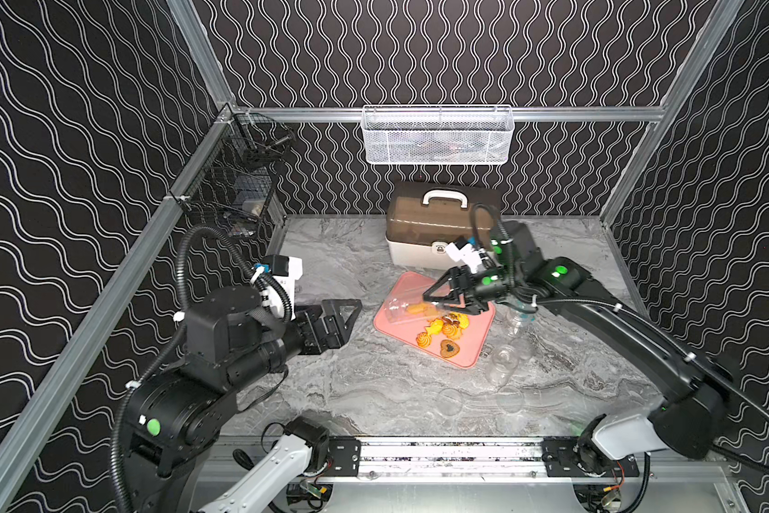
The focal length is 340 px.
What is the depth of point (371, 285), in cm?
104.9
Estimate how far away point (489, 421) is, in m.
0.81
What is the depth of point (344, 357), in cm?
90.8
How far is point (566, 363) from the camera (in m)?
0.90
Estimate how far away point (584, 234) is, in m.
1.19
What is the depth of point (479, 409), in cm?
82.5
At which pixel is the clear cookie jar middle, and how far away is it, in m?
(504, 360), 0.898 m
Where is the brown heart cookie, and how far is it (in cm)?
(447, 348), 90.9 cm
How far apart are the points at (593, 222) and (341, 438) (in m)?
1.05
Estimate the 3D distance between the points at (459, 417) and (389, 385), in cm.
18.8
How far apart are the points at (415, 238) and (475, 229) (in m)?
0.40
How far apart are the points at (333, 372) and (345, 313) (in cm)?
17.1
